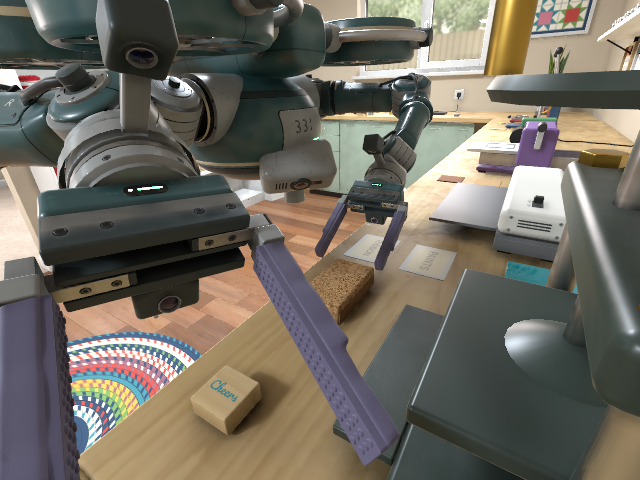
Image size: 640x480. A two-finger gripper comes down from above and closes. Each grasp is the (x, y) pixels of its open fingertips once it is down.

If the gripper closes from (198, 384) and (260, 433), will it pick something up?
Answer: Yes

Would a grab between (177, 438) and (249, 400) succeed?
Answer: No

